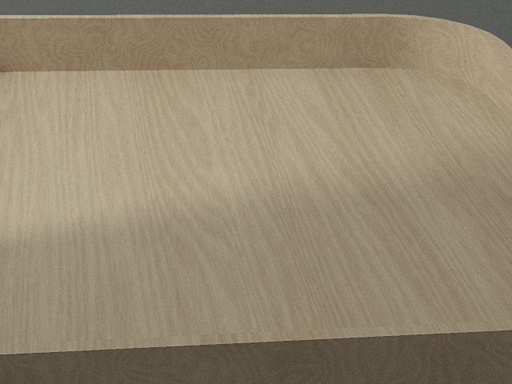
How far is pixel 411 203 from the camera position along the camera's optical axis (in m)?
0.448

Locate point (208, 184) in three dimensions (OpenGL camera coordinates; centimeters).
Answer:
(-1.8, 0.3, -45.6)

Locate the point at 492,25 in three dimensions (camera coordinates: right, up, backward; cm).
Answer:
(13.5, 9.5, -67.9)

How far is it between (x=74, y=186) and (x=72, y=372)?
6.18 inches

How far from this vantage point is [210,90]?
0.551 meters

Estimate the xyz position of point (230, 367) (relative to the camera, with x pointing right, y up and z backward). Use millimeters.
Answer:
(-7, -45, -308)

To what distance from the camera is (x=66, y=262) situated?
15.54 inches

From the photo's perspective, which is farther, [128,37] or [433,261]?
[128,37]

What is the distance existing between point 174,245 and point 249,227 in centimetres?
3.0

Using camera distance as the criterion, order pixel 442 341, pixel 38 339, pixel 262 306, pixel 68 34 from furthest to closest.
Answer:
pixel 68 34, pixel 262 306, pixel 38 339, pixel 442 341

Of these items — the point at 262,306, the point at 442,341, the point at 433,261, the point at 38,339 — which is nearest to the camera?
the point at 442,341

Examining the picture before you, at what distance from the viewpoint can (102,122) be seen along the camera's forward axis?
0.510 m

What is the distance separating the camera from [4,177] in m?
0.454

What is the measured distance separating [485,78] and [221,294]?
0.769ft

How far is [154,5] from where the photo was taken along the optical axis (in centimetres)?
68.6

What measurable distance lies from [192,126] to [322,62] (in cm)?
10.3

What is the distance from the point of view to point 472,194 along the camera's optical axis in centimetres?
45.9

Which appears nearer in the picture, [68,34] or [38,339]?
[38,339]

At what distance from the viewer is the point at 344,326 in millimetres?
365

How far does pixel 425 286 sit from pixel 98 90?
21.5cm

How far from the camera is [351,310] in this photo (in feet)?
1.228

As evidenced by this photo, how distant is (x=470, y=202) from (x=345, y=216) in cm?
5.1

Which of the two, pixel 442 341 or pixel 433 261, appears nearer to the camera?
pixel 442 341
